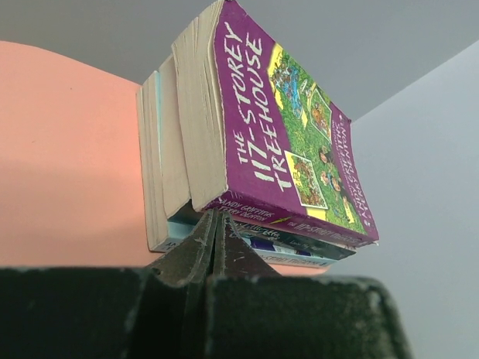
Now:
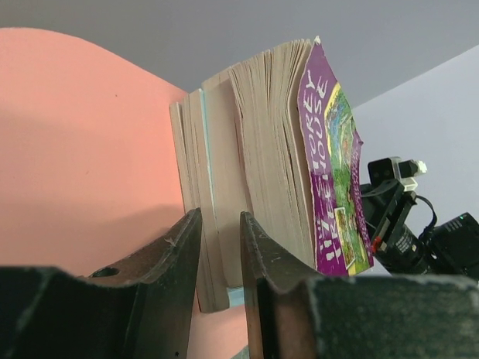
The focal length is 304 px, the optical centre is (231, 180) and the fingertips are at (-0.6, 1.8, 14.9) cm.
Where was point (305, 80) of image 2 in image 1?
[222, 29]
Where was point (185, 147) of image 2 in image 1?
[144, 118]
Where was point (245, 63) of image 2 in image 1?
[182, 34]
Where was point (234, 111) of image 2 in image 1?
[175, 74]
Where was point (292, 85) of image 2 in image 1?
[211, 34]
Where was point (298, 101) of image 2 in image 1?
[214, 44]
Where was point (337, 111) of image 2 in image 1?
[289, 74]
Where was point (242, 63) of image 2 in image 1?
[180, 35]
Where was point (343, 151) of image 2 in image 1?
[315, 118]
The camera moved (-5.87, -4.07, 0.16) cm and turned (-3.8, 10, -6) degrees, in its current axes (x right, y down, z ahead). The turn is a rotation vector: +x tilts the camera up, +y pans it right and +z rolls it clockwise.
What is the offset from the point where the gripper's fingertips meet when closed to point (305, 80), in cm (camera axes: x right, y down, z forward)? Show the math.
Same point in image 1: (222, 29)
Lens distortion: small
Corrected for the turn = (222, 29) rotated by (3.8, -10, 6) degrees = (185, -3)
Parallax in x = 185 − 305 = -120 px
Pixels from centre = 185 − 231 = -46 px
Depth = (focal length × move right − pixels from centre × move ahead) ÷ parallax = (304 × (-5.87) − (-46) × 0.16) ÷ (-120) = (-1784.48 − (-7.36)) ÷ (-120) = -1777.12 ÷ (-120) = 14.8 cm
Right of the camera = (x − centre x) × depth ÷ focal length = (305 − 231) × 14.8 ÷ 304 = 3.6 cm
Down from the camera = (y − centre y) × depth ÷ focal length = (80 − 180) × 14.8 ÷ 304 = -4.9 cm
From the fingertips = (right, down, depth) − fingertips = (3.6, -4.9, 14.8) − (-0.6, 1.8, 14.9) = (4.2, -6.7, -0.1) cm
Between the fingers? no
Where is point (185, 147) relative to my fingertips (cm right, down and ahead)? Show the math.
Same point in image 1: (144, 118)
Lens distortion: small
Corrected for the turn = (144, 118) rotated by (3.8, -10, 6) degrees = (90, 79)
Parallax in x = 90 − 185 = -95 px
Pixels from centre = 90 − 231 = -141 px
Depth = (focal length × move right − pixels from centre × move ahead) ÷ parallax = (304 × (-5.87) − (-141) × 0.16) ÷ (-95) = (-1784.48 − (-22.56)) ÷ (-95) = -1761.92 ÷ (-95) = 18.5 cm
Right of the camera = (x − centre x) × depth ÷ focal length = (185 − 231) × 18.5 ÷ 304 = -2.8 cm
Down from the camera = (y − centre y) × depth ÷ focal length = (147 − 180) × 18.5 ÷ 304 = -2.0 cm
From the fingertips = (right, down, depth) − fingertips = (-2.8, -2.0, 18.5) − (-0.6, 1.8, 14.9) = (-2.2, -3.8, 3.6) cm
Between the fingers? no
